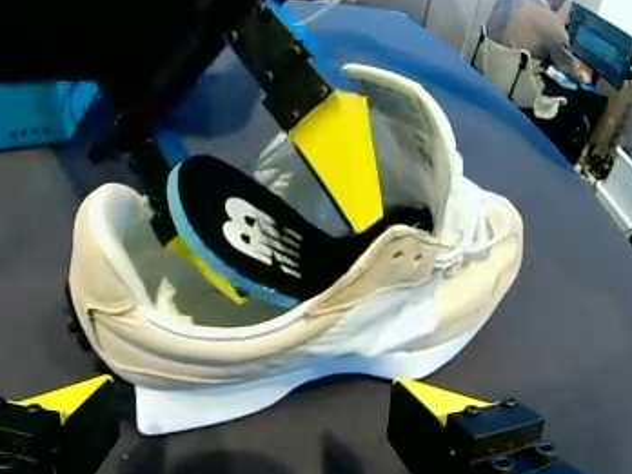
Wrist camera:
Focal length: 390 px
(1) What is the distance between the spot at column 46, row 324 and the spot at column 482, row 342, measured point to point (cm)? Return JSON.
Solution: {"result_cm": 29.1}
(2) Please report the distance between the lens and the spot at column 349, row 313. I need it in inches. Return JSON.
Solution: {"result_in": 5.5}
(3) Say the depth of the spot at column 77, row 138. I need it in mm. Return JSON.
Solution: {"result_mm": 328}
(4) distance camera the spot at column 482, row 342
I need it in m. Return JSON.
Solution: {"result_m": 0.245}
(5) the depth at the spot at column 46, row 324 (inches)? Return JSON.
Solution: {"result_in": 7.7}
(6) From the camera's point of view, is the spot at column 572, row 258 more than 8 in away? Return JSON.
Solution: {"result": true}
